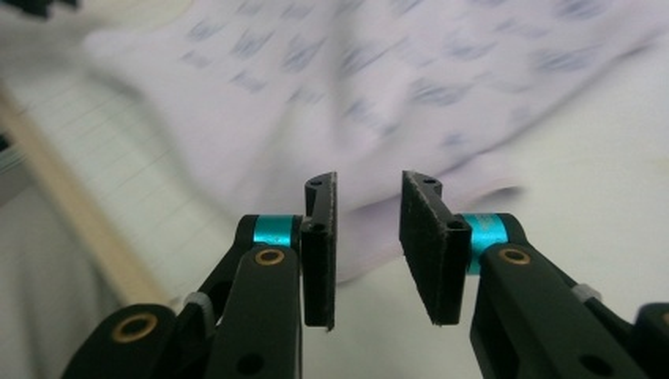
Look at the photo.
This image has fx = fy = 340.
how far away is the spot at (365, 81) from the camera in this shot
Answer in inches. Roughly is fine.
8 in.
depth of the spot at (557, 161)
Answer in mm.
159 mm.
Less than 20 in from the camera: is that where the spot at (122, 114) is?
Yes.
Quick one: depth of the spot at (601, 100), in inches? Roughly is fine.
7 in.
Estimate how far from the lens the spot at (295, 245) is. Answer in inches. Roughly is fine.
3 in.
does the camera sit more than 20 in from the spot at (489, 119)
No.
